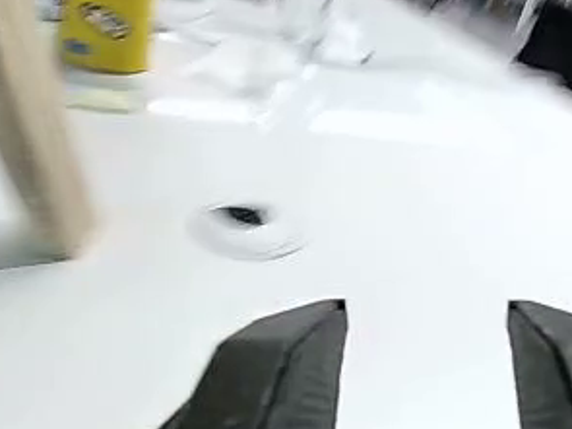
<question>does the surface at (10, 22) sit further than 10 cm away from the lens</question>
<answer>yes</answer>
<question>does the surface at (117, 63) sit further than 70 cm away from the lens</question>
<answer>no</answer>
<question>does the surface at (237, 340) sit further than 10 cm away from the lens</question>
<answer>no</answer>
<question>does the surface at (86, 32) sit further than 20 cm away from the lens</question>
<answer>yes</answer>
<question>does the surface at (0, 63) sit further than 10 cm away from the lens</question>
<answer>yes</answer>
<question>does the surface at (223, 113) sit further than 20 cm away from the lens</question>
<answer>yes</answer>
